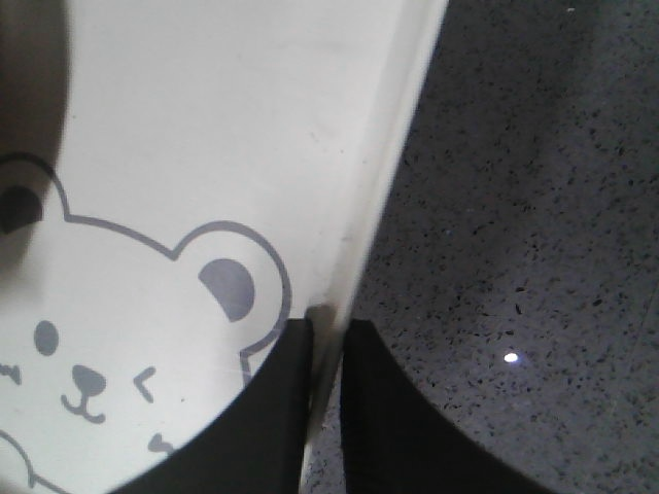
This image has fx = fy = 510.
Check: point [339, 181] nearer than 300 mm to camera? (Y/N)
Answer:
Y
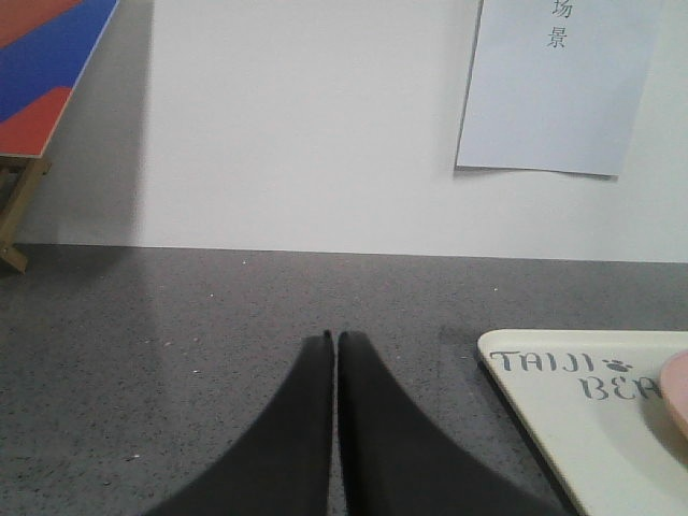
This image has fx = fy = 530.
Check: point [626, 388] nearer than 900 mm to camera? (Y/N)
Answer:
Y
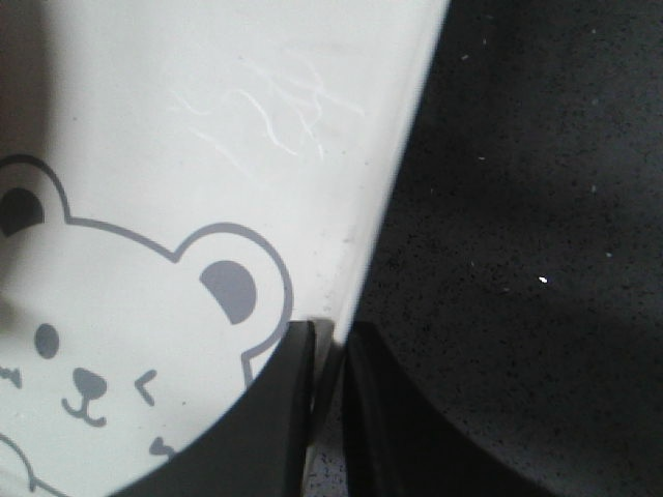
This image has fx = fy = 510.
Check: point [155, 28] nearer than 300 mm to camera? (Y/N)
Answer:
Y
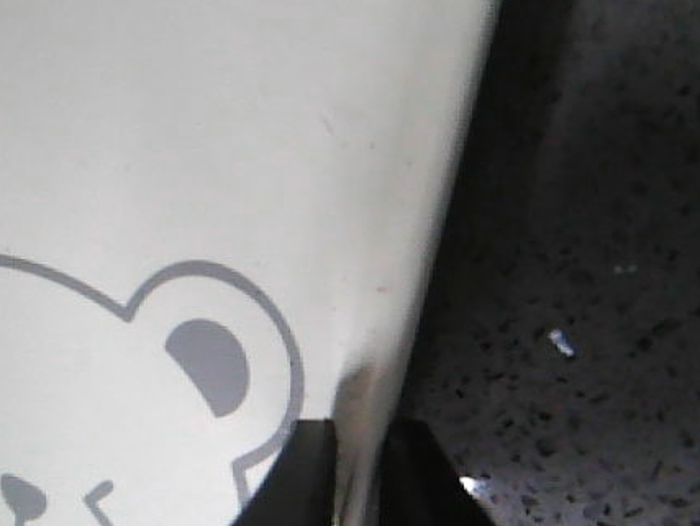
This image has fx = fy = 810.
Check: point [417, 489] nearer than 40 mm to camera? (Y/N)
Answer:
N
